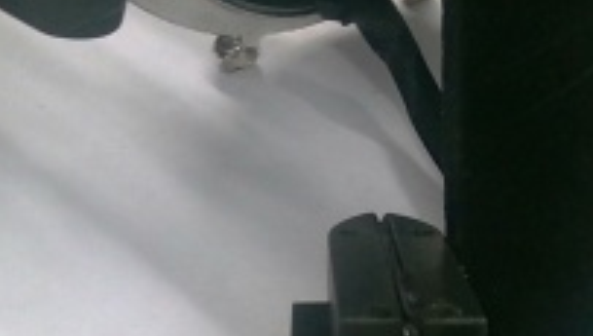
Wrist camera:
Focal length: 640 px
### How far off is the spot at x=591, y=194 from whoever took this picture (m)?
~0.103 m

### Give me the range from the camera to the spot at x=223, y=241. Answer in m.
~0.142 m

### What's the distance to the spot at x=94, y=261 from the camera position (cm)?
~14.1 cm

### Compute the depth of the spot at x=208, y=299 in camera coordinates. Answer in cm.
~13.3 cm

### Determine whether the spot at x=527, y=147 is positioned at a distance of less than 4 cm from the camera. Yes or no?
no

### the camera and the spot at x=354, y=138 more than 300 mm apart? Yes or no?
no

